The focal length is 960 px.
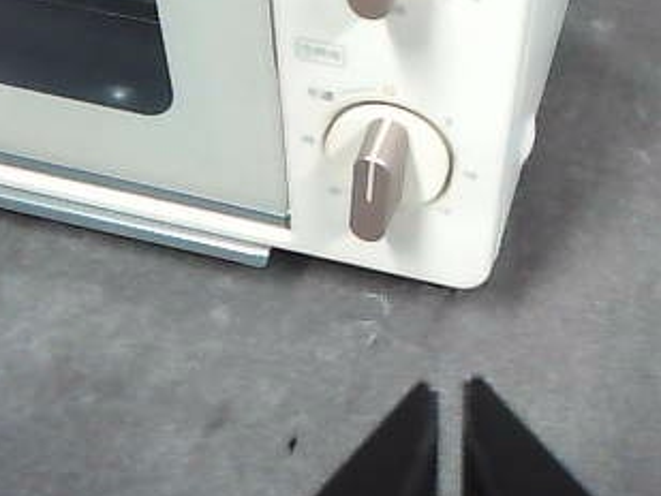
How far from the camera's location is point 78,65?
287 mm

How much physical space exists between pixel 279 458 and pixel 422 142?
0.105 metres

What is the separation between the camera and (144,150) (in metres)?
0.304

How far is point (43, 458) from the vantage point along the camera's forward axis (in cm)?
29.7

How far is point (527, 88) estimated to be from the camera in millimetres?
259

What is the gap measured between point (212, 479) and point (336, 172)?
9.6cm

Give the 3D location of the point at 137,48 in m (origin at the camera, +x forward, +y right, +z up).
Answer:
(0.274, -0.053, 0.056)

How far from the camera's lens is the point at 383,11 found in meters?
0.211

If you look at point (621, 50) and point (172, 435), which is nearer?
point (172, 435)

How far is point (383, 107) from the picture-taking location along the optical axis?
254mm

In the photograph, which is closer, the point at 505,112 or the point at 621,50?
the point at 505,112

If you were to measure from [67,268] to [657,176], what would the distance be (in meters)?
0.222

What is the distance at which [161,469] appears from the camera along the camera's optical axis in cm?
29.3

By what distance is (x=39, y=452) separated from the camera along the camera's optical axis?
0.298 m

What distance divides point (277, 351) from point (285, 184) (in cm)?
5.8

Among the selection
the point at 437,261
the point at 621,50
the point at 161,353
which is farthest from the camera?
the point at 621,50

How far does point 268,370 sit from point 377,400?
3.6 cm

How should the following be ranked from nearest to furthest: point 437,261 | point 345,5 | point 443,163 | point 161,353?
point 345,5, point 443,163, point 437,261, point 161,353

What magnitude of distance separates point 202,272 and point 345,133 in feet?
0.328

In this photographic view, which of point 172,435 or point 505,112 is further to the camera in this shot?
point 172,435

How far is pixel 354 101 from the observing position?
0.839 feet

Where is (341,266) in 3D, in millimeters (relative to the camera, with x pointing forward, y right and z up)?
(343, 4, -6)

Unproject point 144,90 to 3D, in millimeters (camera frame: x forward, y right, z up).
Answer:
(285, -54, 46)
